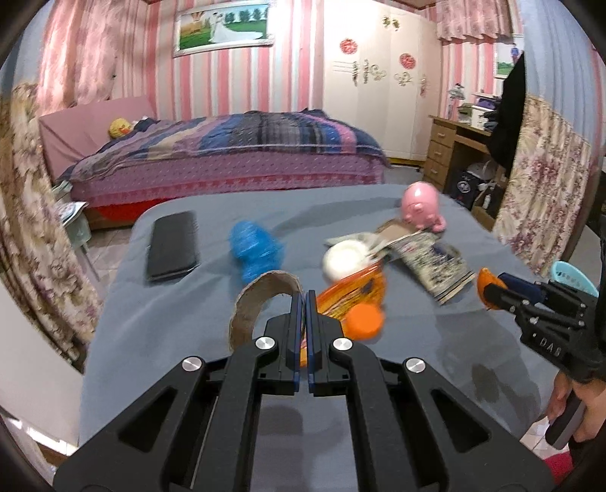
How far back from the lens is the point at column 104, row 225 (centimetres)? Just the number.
117.8
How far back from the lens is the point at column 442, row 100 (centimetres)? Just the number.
222.0
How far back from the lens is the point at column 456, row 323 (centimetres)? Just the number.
22.5
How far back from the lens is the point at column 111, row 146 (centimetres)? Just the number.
132.2
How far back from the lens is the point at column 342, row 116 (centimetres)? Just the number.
231.3
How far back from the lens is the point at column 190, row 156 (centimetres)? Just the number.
106.8
